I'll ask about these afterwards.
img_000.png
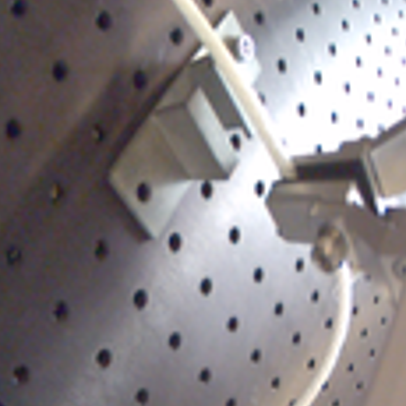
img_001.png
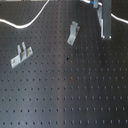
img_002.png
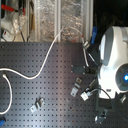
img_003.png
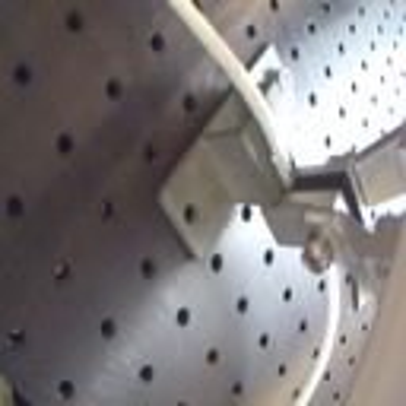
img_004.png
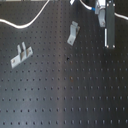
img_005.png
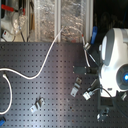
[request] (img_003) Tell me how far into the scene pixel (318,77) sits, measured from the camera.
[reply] around 7.7 in
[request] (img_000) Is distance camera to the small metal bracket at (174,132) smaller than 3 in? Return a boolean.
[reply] false
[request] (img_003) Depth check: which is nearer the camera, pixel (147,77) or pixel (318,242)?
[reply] pixel (318,242)
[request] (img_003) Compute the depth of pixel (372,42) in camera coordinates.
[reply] around 9.6 in
